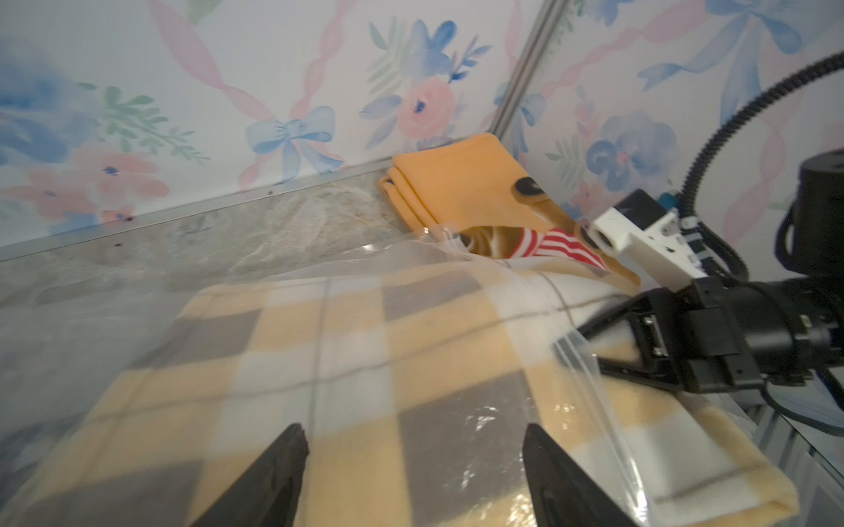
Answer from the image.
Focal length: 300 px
Would you say the yellow plaid blanket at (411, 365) is less than 200 mm from the gripper's fingertips?
(A) No
(B) Yes
=> (B)
